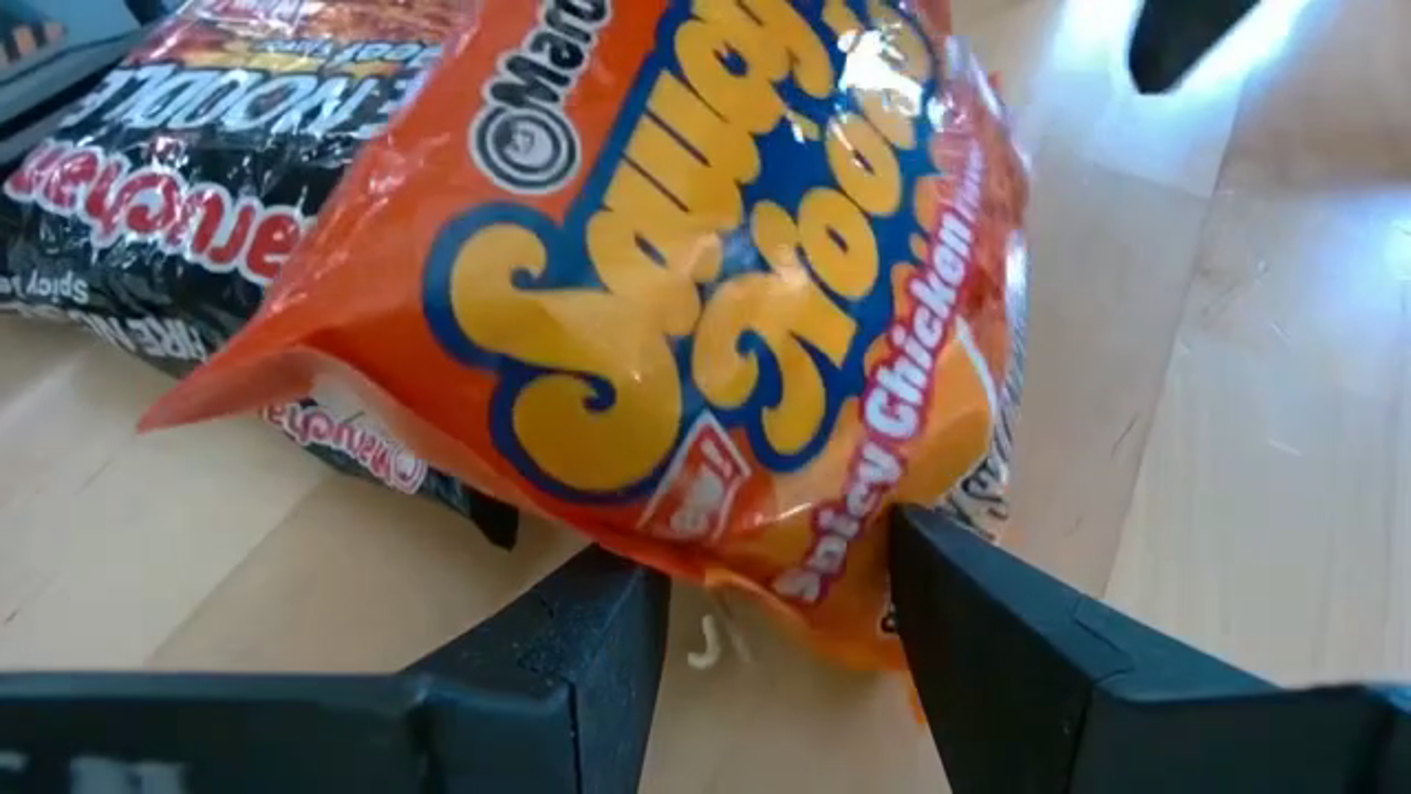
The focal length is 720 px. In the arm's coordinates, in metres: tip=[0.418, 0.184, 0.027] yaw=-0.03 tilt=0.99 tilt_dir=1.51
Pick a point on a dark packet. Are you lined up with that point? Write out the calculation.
Dark packet: pixel (166, 166)
Where the gripper would land if lowered vertically: (777, 529)
Error right in the picture: about -0.113 m
Error up in the picture: about 0.064 m
Picture right, in the arm's axes = (cos(yaw), sin(yaw)) = (cos(-0.03), sin(-0.03)) = (1.000, -0.030)
Picture up, in the arm's axes = (-sin(yaw), cos(yaw)) = (0.030, 1.000)
Move = error right * picture right + error up * picture up = -0.113 * (1.000, -0.030) + 0.064 * (0.030, 1.000) = (-0.111, 0.067) m
Target = tip + move = (0.418, 0.184) + (-0.111, 0.067) = (0.307, 0.251) m
Length of the move = sqrt((-0.111)^2 + 0.067^2) = 0.130 m
Lined up (within 0.02 m)? 0.130 >= 0.02, so no
